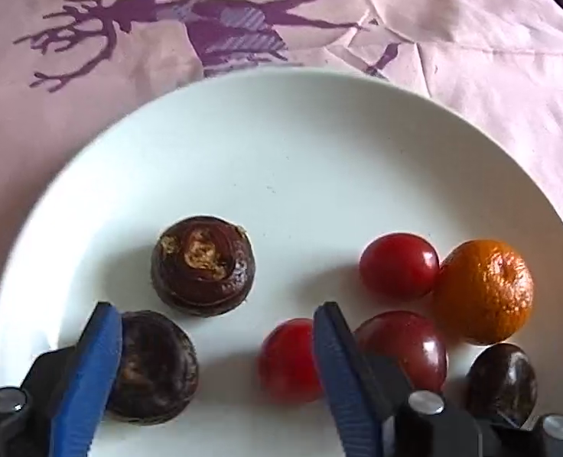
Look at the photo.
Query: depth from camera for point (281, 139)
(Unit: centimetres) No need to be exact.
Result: 22 centimeters
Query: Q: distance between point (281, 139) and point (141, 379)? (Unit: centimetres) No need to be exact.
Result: 13 centimeters
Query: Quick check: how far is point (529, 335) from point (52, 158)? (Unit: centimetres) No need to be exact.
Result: 24 centimeters
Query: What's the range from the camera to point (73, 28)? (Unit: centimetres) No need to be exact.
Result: 25 centimeters
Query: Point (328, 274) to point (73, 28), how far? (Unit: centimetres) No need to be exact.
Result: 21 centimeters
